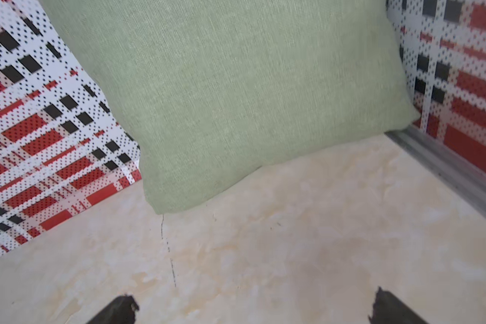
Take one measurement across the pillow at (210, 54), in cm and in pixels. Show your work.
Actual span ≈ 35.0 cm
Edge pixels: (95, 81), (385, 15)
Apparent span = sqrt((385 - 95)^2 + (81 - 15)^2) = 297 px
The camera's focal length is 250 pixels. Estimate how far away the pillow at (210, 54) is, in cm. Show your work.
Distance from the camera = focal length * actual span / apparent span = 250 * 35.0 / 297 = 29.5 cm
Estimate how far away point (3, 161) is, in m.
0.442
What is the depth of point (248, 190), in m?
0.391
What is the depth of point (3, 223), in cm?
51.1
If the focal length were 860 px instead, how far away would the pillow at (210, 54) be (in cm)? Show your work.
Distance from the camera = focal length * actual span / apparent span = 860 * 35.0 / 297 = 101.3 cm
